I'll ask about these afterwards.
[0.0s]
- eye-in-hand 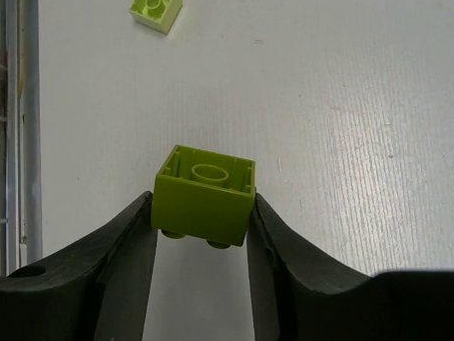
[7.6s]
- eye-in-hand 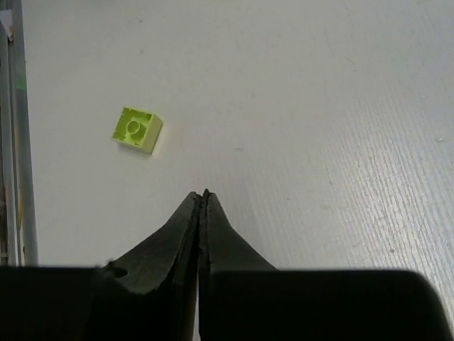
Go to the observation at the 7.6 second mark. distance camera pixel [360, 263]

Roughly 285 mm.

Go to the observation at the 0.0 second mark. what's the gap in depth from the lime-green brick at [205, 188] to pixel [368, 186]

173 mm behind.

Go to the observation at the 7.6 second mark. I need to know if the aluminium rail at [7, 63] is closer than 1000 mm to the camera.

Yes

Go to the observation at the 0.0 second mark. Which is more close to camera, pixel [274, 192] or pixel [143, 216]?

Should be pixel [143, 216].

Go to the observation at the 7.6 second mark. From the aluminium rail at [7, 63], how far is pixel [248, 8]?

About 286 mm apart.

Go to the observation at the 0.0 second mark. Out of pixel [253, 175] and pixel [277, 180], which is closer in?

That would be pixel [253, 175].

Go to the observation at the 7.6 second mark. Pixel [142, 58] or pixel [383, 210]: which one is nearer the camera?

Looks like pixel [383, 210].

